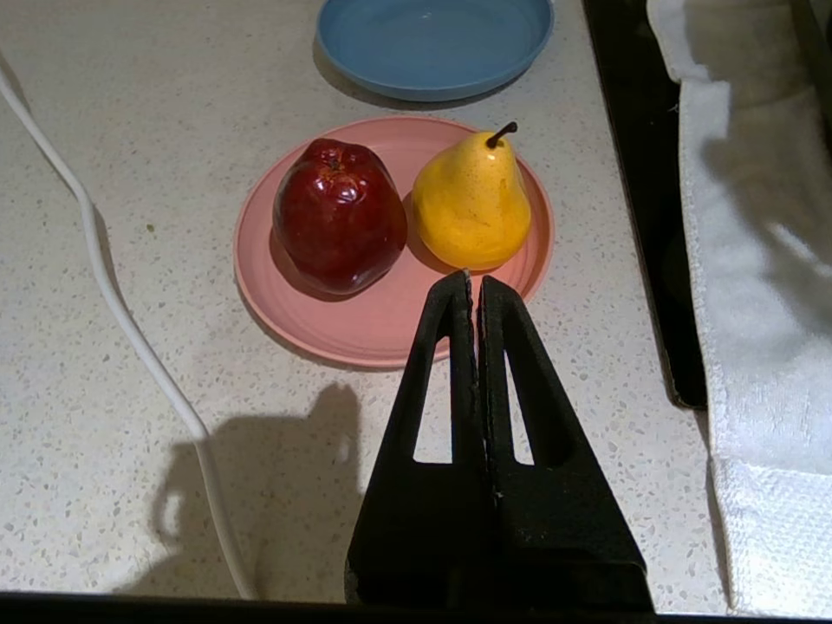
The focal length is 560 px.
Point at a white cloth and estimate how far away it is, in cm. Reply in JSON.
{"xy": [793, 347], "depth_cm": 30.3}
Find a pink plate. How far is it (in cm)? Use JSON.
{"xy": [375, 321], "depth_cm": 32.7}
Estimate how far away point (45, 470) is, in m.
0.30
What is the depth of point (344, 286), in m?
0.31
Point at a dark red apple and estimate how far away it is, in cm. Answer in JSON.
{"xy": [336, 217], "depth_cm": 28.0}
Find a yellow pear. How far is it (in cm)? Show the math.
Pixel: (471, 209)
Edges: (413, 211), (526, 192)
Span in pixels = √((526 - 413)² + (211 - 192)²) = 115 px
Real span ≈ 6.4 cm
Depth = focal length × real span / span in pixels = 560 × 6.4 / 115 = 31.2 cm
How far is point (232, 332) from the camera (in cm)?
33.5
